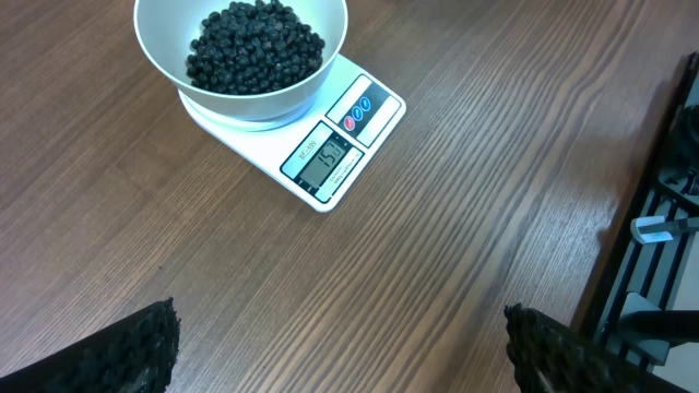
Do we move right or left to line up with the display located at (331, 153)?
Left for the display located at (331, 153).
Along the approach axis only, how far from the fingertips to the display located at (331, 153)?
Around 10.1 in forward.
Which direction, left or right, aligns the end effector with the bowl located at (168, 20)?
Pretty sure it's left.
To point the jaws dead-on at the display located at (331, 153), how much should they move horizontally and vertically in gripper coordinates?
Move 0.7 in left and 1.6 in down.
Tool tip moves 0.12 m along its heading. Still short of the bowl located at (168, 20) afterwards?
yes
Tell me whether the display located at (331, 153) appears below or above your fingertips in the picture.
The display located at (331, 153) appears above the fingertips in the picture.
